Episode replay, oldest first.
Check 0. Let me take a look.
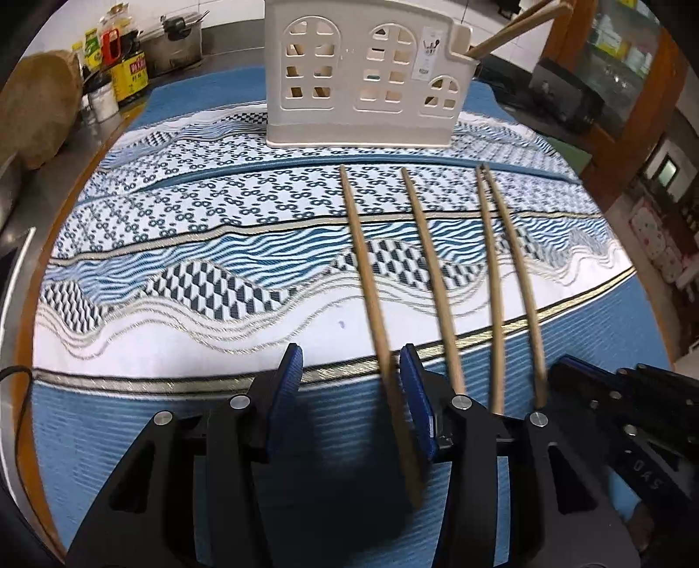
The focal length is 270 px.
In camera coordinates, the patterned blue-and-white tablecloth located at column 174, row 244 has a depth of 152 mm.
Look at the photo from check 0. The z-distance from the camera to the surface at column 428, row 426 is 72 mm.
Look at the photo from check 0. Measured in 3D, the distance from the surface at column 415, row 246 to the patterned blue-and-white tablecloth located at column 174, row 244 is 163 mm.
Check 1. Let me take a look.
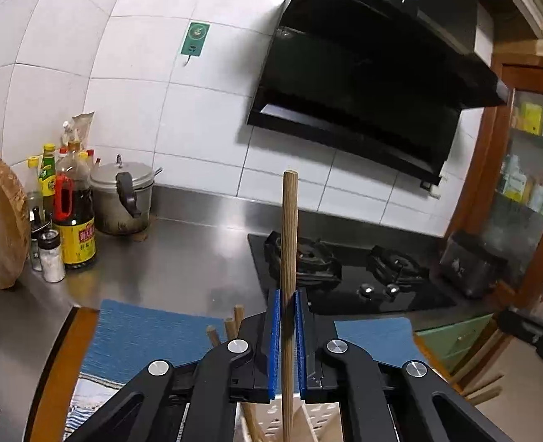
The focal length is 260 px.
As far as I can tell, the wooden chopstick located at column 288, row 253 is 113 mm from the camera.
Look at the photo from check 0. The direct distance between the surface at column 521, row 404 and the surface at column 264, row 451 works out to 143 mm.
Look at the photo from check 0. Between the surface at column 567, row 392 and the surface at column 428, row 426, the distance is 105 mm.
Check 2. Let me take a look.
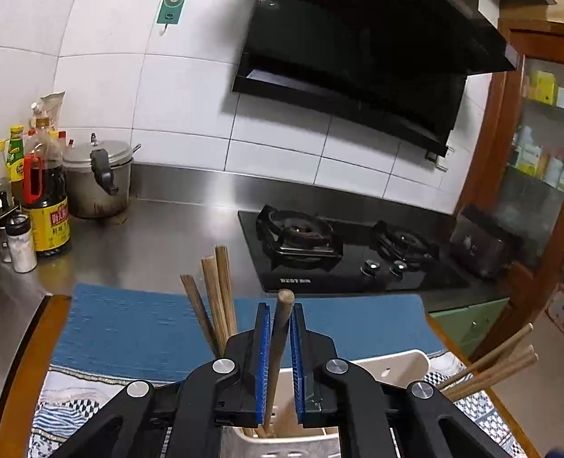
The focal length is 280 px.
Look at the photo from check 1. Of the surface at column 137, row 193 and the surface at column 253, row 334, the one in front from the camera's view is the surface at column 253, row 334.
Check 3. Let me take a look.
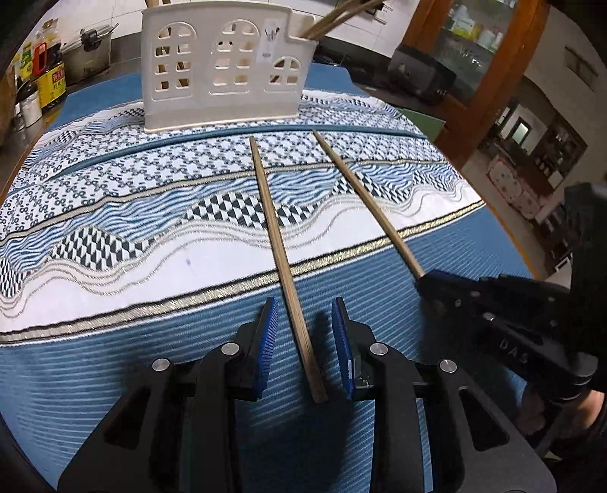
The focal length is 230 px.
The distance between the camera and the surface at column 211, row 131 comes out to 206 mm.
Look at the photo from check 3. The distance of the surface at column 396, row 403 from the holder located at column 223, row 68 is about 270 mm.
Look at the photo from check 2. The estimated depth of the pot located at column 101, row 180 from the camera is 491 mm.
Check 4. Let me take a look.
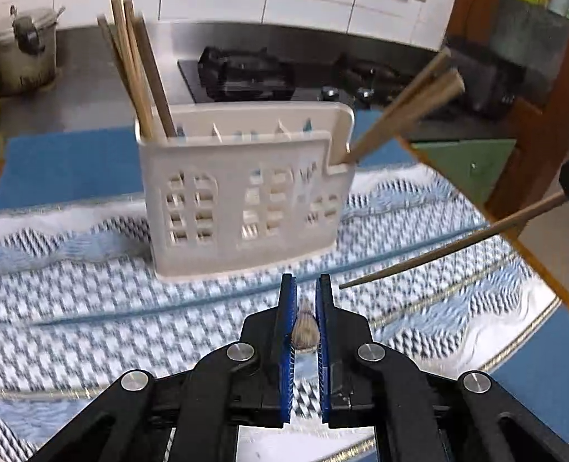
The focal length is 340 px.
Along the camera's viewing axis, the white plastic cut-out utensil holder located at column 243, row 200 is 268 mm out.
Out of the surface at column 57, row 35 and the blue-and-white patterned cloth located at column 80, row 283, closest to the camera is the blue-and-white patterned cloth located at column 80, row 283.
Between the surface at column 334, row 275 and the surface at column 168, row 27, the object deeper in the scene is the surface at column 168, row 27.
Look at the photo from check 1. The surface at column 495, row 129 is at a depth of 929 mm.
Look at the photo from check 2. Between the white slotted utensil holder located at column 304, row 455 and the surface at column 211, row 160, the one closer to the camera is the white slotted utensil holder located at column 304, row 455.
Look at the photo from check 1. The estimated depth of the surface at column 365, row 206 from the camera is 1058 mm.
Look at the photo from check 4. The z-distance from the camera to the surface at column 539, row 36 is 870 mm.
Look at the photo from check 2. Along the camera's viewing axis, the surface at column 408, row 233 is 979 mm out.
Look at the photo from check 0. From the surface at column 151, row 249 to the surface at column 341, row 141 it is 181 mm.
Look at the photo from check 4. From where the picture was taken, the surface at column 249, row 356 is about 82 mm away.
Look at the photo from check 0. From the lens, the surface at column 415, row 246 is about 176 mm away.
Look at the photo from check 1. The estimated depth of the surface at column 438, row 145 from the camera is 919 mm.
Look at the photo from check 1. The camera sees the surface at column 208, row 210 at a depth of 906 mm.
